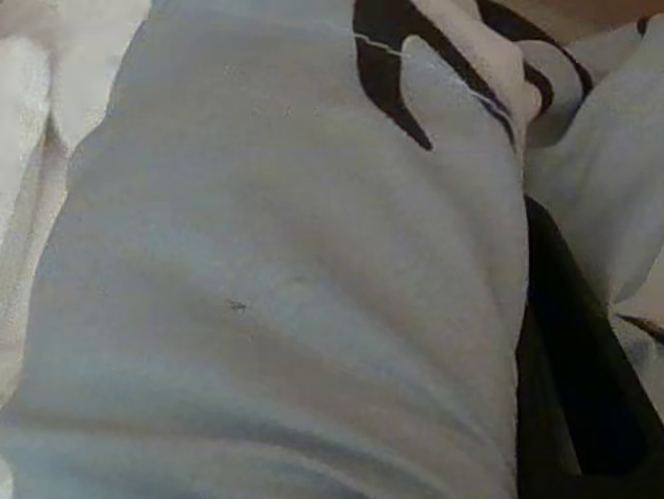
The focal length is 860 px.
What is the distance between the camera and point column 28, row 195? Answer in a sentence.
The camera is 103.0 cm from point column 28, row 195.
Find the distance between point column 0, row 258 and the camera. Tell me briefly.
About 104.2 cm.
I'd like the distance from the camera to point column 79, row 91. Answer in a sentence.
That's 96.5 cm.
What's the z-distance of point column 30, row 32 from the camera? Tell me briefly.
Roughly 97.6 cm from the viewpoint.
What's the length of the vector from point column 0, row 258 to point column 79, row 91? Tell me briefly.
Around 22.9 cm, point to point.
